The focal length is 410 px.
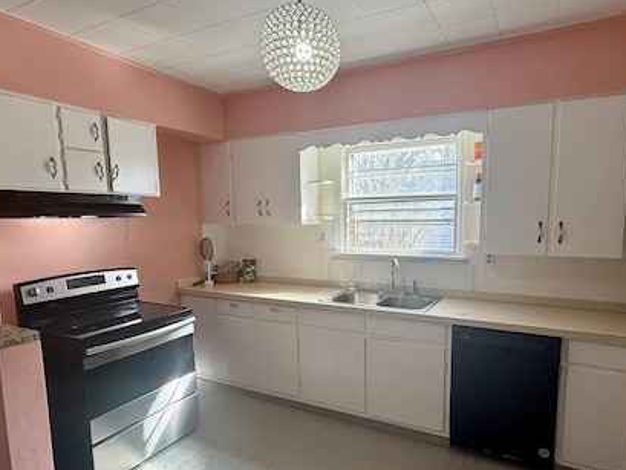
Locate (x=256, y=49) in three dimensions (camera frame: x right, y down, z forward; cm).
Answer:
(-34, -118, 276)

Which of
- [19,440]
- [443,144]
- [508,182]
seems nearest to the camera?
[19,440]

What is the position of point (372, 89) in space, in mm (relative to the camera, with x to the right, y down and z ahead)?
(451, -1041, 2996)

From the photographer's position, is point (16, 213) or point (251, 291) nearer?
point (16, 213)

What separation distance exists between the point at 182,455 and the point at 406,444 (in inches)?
57.0

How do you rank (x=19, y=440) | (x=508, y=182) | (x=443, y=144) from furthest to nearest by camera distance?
(x=443, y=144), (x=508, y=182), (x=19, y=440)

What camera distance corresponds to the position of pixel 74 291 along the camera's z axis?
2.81 meters

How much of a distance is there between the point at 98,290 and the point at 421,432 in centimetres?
243

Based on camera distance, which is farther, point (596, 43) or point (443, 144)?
point (443, 144)

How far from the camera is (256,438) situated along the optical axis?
2.73m

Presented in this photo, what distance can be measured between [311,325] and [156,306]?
43.3 inches

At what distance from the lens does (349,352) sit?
281 centimetres

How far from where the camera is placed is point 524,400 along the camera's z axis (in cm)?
215

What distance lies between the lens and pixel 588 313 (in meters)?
2.34

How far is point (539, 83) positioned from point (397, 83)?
3.04ft

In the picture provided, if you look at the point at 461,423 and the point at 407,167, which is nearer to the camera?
the point at 461,423

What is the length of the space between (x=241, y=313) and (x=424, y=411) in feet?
5.31

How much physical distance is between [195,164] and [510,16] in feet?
9.13

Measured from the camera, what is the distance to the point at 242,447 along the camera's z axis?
2631 millimetres

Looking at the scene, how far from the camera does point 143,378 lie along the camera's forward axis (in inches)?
99.1

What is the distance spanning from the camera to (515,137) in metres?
2.44

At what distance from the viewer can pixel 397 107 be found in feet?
9.50

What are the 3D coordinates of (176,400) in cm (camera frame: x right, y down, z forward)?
(-89, 111, 272)
